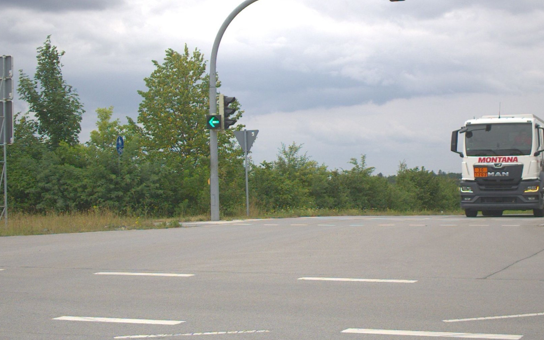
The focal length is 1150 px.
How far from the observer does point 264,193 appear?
38.4 m

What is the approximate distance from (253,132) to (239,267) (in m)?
18.8

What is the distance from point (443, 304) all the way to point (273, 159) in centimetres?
2900

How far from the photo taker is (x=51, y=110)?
117ft

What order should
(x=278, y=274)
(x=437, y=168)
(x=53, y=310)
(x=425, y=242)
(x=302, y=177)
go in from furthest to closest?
(x=437, y=168) → (x=302, y=177) → (x=425, y=242) → (x=278, y=274) → (x=53, y=310)

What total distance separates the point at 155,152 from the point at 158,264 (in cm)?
2132

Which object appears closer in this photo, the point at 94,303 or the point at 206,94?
the point at 94,303

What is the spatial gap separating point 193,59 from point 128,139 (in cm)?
438

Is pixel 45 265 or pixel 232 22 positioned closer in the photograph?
pixel 45 265

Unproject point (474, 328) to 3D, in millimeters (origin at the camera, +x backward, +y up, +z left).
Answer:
(-9978, -1362, -1748)

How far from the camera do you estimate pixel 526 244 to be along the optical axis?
19.4 m

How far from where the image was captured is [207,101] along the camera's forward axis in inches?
1442

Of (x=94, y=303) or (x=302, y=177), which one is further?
(x=302, y=177)

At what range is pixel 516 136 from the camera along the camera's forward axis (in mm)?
35773

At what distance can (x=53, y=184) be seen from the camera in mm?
33543

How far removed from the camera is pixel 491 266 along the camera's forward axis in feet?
50.7

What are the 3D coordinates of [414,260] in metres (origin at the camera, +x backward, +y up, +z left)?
(-16.45, -1.29, -2.03)

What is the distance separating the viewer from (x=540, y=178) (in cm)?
3387

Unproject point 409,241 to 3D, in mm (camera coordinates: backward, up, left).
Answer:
(-20027, -1243, -2394)

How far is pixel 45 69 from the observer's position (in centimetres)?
3604

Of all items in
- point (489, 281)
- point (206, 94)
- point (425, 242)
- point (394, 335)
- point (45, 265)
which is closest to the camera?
point (394, 335)

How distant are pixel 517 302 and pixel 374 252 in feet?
20.2

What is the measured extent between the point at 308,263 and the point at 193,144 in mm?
20587
